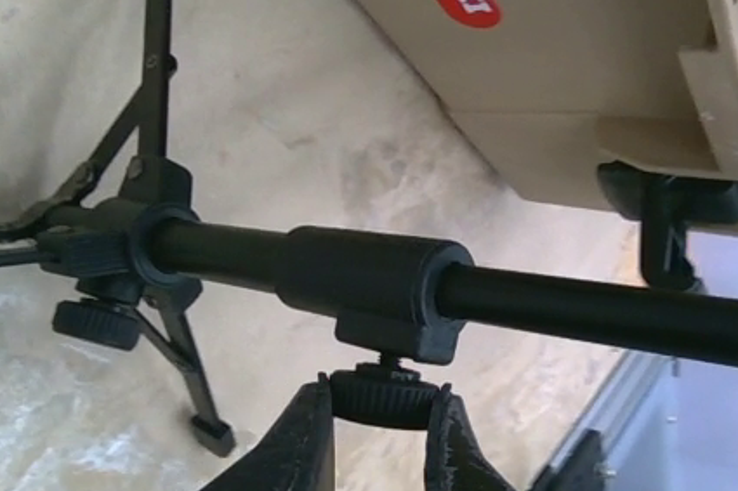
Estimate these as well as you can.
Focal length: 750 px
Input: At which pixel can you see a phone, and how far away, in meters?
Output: I don't see the phone anywhere in the frame.
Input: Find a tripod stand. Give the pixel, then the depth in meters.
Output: <132, 229>, 0.183 metres
